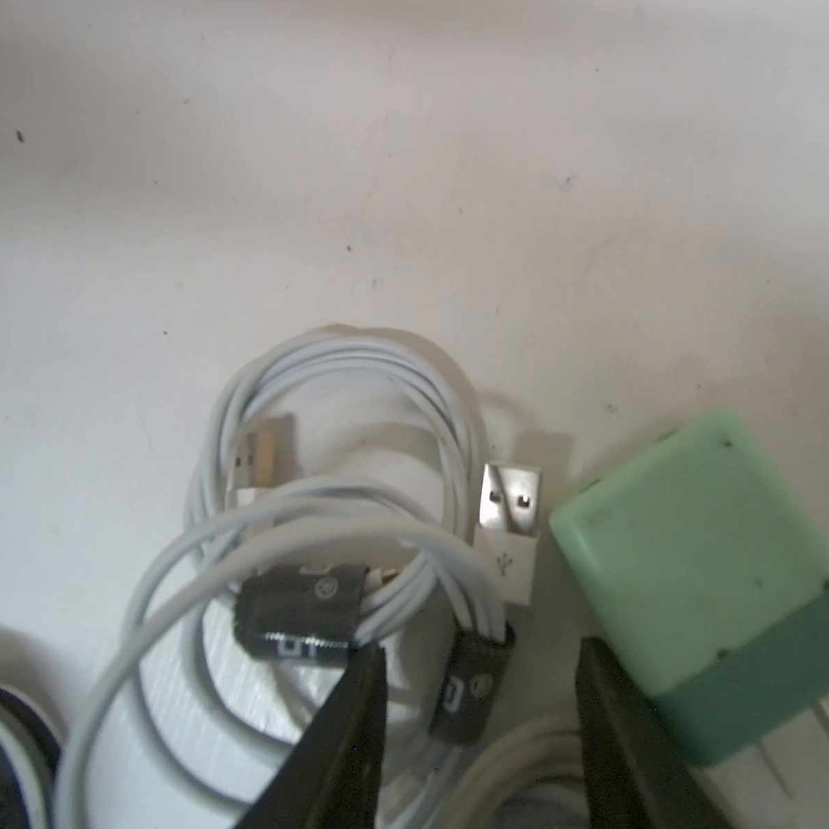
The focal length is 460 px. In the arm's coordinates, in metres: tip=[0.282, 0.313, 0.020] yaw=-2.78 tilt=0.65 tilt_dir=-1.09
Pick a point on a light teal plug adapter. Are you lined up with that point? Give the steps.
Light teal plug adapter: pixel (709, 566)
Where the gripper would land if lowered straight down: (475, 670)
Error right in the picture ≈ 0.042 m
Error up in the picture ≈ 0.021 m
Picture right, in the arm's axes = (cos(yaw), sin(yaw)) = (cos(-2.78), sin(-2.78)) = (-0.935, -0.354)
Picture up, in the arm's axes = (-sin(yaw), cos(yaw)) = (0.354, -0.935)
Move = error right × picture right + error up × picture up = 0.042 × (-0.935, -0.354) + 0.021 × (0.354, -0.935) = (-0.032, -0.035) m
Target = tip + move = (0.282, 0.313) + (-0.032, -0.035) = (0.250, 0.278) m
Distance to move = √((-0.032)² + (-0.035)²) = 0.047 m
Lined up (within 0.02 m)? 0.047 ≥ 0.02, so no
